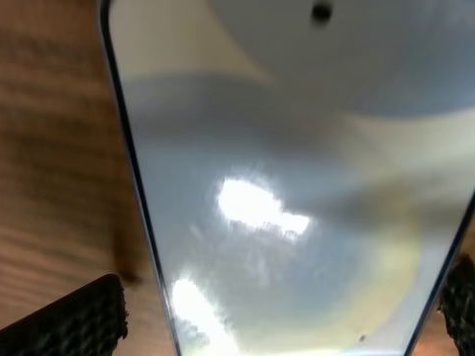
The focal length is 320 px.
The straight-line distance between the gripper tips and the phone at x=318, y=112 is 5.8 centimetres.
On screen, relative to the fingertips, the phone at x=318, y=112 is higher.
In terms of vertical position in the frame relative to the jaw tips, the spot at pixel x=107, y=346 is further down.
